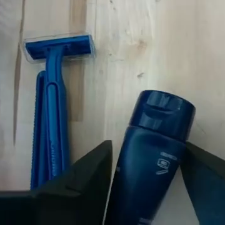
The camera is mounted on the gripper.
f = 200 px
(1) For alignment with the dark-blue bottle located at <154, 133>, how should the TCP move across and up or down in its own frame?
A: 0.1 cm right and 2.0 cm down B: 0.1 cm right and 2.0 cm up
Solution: B
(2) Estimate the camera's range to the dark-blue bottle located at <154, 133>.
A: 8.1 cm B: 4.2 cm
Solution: A
